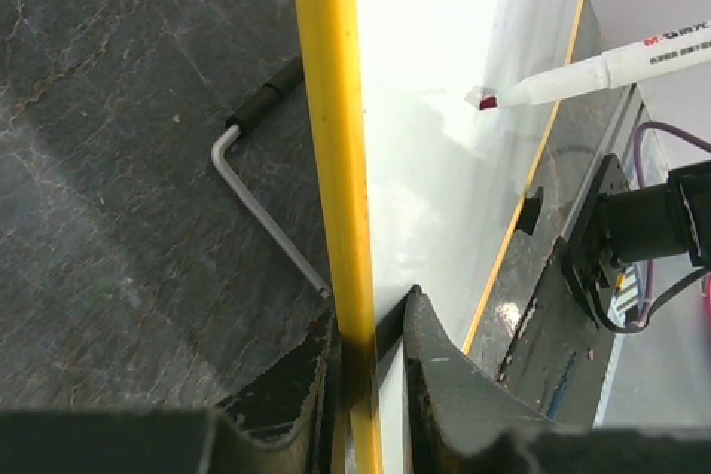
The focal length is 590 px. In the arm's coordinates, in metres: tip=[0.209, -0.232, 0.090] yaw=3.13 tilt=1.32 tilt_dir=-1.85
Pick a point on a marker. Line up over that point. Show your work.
Marker: at (626, 66)
Spot straight below the gripper: (198, 344)
Gap right in the picture ≈ 0.031 m
Gap up in the picture ≈ 0.059 m
Picture right, in the arm's axes = (cos(yaw), sin(yaw)) = (cos(3.13), sin(3.13)) = (-1.000, 0.012)
Picture up, in the arm's axes = (-sin(yaw), cos(yaw)) = (-0.012, -1.000)
Move = gap right · picture right + gap up · picture up = 0.031 · (-1.000, 0.012) + 0.059 · (-0.012, -1.000) = (-0.032, -0.059) m
Goal = tip + move = (0.209, -0.232) + (-0.032, -0.059) = (0.177, -0.291) m
Length of the move = √((-0.032)² + (-0.059)²) = 0.067 m
Lined up to begin with (within 0.02 m)? 0.067 ≥ 0.02, so no
